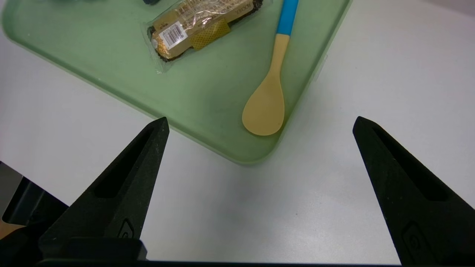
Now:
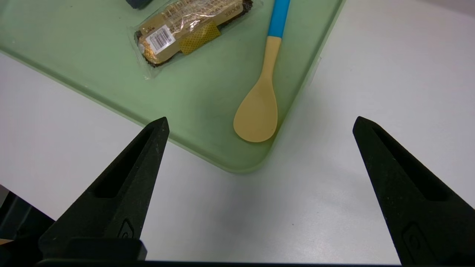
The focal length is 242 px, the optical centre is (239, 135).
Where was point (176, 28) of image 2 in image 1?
[188, 25]
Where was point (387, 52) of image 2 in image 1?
[391, 51]
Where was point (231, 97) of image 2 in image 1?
[239, 92]
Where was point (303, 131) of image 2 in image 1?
[308, 126]
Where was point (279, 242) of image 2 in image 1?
[283, 230]
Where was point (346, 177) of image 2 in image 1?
[348, 170]
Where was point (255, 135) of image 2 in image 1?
[262, 129]
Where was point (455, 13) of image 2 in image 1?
[458, 14]
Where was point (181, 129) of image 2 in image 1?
[190, 121]
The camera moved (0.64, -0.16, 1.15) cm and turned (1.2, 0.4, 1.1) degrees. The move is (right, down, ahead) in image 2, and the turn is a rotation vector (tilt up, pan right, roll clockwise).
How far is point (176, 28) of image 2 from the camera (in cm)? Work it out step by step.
Match in image 1: (188, 25)
Lens distortion: small
With the camera's turn undone = (188, 25) rotated by (-1.2, -0.4, -1.1) degrees = (185, 32)
Shift in x = 185 - 176 = 9 px, too small to triangulate
Estimated depth ≈ 23.0 cm
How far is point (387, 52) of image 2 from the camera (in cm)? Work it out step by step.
Match in image 1: (391, 51)
Lens distortion: small
With the camera's turn undone = (391, 51) rotated by (-1.2, -0.4, -1.1) degrees = (386, 54)
Shift in y = 54 - 52 = 2 px, too small to triangulate
Estimated depth ≈ 23.0 cm
